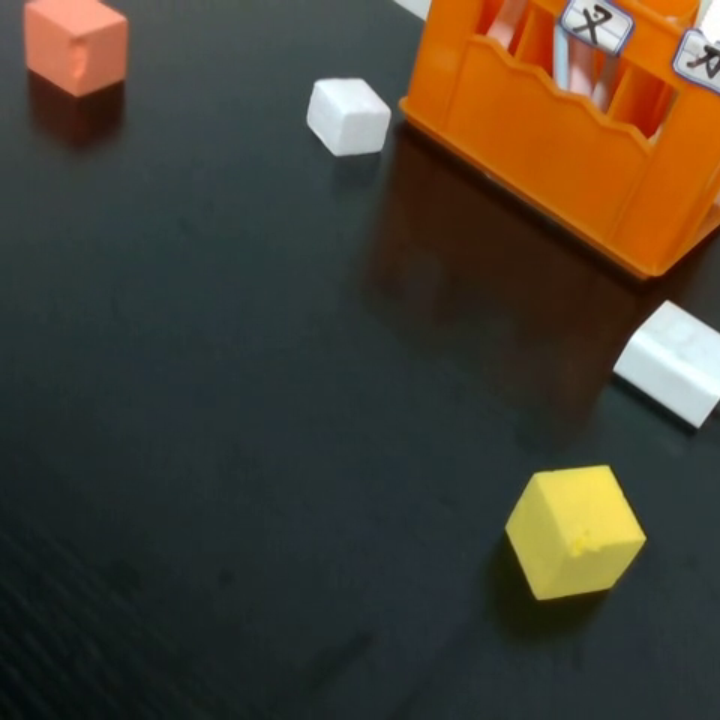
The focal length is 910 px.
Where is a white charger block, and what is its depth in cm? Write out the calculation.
Location: (683, 363)
Opposite edges: (669, 408), (719, 333)
Apparent size = √((719 - 669)² + (408 - 333)²) = 90 px
Physical size ≈ 4.6 cm
Depth = focal length × physical size / apparent size = 910 × 4.6 / 90 = 46.5 cm
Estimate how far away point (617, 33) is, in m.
0.458
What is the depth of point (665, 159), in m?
0.482
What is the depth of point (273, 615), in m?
0.313
